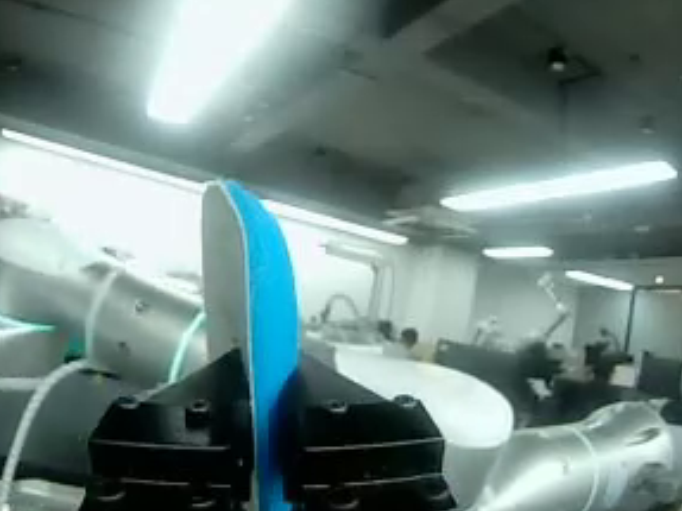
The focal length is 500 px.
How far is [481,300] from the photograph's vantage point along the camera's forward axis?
22.010ft

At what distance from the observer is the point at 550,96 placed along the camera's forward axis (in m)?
3.792

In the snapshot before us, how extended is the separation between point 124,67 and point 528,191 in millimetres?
3899

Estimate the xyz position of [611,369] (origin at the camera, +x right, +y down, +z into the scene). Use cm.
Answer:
(257.6, 115.1, 418.7)

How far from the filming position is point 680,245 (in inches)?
244.05

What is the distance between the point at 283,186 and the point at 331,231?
0.875 meters

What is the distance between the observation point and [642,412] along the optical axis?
1.780ft

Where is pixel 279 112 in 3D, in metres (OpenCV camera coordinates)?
(-0.523, -1.227, 4.179)

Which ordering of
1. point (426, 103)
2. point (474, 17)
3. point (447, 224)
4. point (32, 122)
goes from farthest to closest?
1. point (447, 224)
2. point (32, 122)
3. point (426, 103)
4. point (474, 17)

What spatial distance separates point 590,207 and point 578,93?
2639 mm

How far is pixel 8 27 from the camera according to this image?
3653 mm

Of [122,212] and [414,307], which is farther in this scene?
[414,307]

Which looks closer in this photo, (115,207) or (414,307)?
(115,207)

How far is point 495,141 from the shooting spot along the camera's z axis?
4651 mm

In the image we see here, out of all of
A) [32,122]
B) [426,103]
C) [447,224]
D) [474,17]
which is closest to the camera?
[474,17]

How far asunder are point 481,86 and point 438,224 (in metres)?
3.066

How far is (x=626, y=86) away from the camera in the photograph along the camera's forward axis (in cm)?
332.0

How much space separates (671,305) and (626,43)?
5180mm

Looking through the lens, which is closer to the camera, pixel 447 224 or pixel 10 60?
pixel 10 60

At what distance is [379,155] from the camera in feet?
18.542

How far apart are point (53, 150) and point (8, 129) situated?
68.6 centimetres

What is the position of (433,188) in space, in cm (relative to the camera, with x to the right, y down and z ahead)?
(111.0, -76.7, 586.8)

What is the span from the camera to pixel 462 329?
22.179 ft
